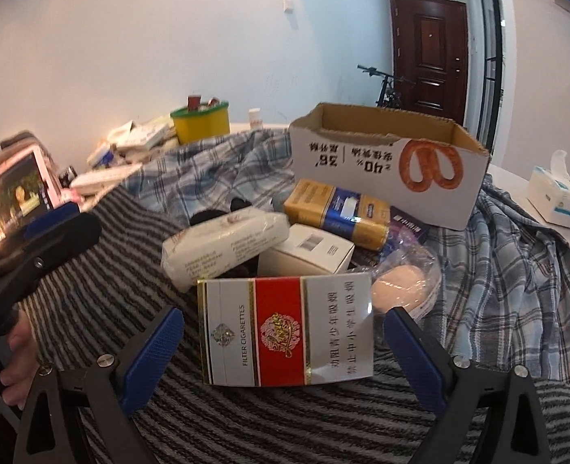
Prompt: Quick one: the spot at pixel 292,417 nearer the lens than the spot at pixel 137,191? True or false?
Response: True

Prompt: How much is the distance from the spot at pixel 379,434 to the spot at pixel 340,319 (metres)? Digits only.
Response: 0.07

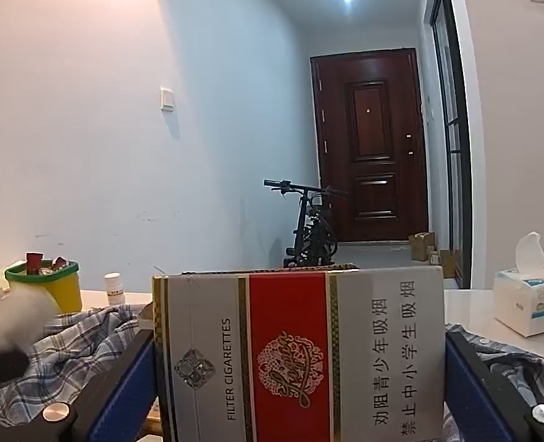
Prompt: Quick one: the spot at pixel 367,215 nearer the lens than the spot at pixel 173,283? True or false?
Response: False

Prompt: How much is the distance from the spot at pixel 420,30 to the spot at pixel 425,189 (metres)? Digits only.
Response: 1.71

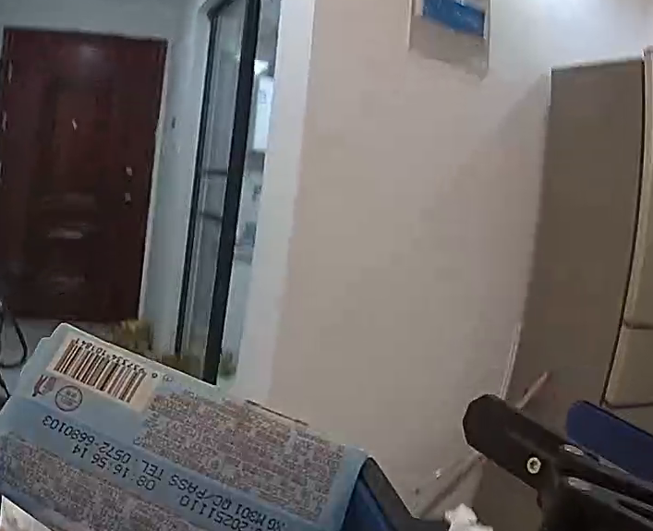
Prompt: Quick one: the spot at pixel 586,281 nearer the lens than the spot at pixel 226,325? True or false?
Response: True

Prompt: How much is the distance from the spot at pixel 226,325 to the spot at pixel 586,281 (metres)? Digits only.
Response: 1.61

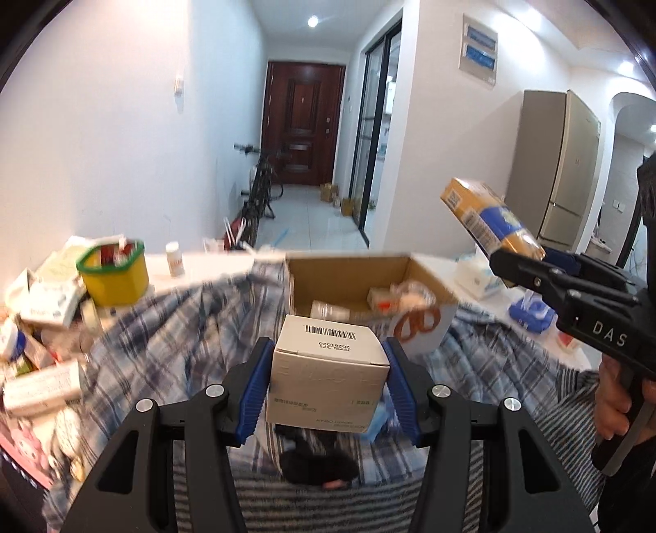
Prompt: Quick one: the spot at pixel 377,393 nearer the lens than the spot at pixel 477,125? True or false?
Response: True

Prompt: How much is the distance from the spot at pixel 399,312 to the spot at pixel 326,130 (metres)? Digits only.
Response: 4.01

